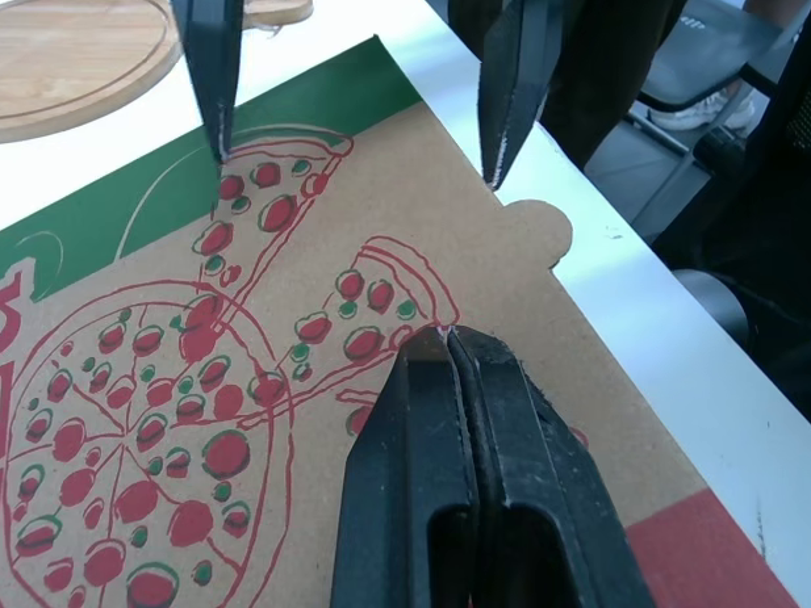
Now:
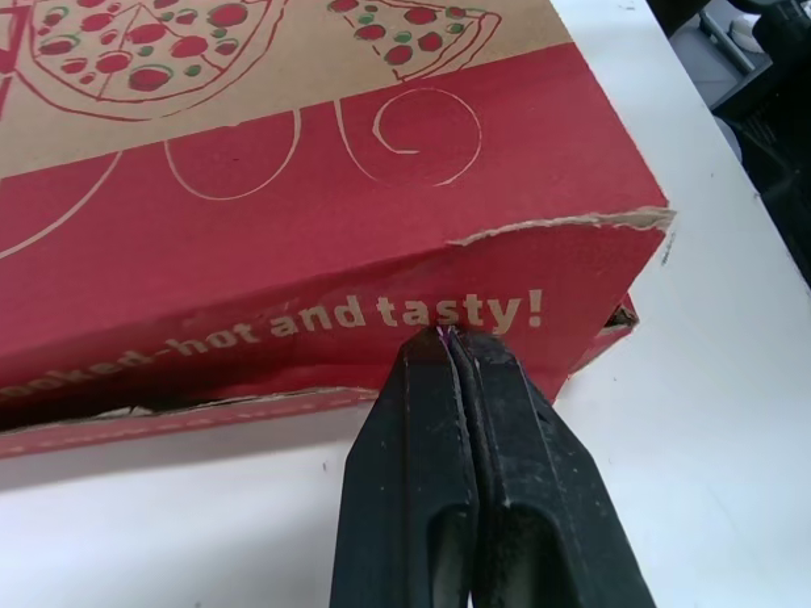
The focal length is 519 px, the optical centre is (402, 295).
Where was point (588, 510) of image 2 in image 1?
on the gripper
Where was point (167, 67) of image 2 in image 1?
[169, 568]
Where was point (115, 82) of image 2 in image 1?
[109, 603]
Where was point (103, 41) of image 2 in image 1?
[88, 522]
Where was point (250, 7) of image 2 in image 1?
[250, 436]
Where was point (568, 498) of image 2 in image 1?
on the gripper
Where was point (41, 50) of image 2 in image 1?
[19, 549]
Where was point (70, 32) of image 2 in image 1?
[49, 509]
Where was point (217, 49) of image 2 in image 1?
[225, 525]
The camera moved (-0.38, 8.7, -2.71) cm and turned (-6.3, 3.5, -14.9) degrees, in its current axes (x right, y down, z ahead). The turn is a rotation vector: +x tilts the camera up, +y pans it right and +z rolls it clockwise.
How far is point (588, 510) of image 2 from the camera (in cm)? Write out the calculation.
In image 1: it moves with the camera, so can't triangulate
Depth ≈ 5.8 cm
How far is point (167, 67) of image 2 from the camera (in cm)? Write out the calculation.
In image 1: (169, 568)
Lens distortion: small
Without the rotation = (169, 568) rotated by (6.3, -3.5, 14.9) degrees = (86, 436)
Disparity in y = 436 − 67 = 369 px
Pixels from centre = 436 − 295 = 141 px
Depth = (focal length × move down − pixels from centre × move ahead) / disparity = (519 × 8.7 − 141 × (-2.71)) / 369 = (4515.3 − (-382.11)) / 369 = 4897.41 / 369 = 13.3 cm
